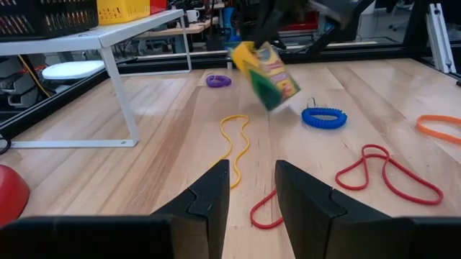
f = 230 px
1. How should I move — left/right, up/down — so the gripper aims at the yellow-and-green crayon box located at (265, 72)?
Right 3.4 cm, up 2.3 cm
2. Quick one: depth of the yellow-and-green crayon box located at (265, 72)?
31.6 cm
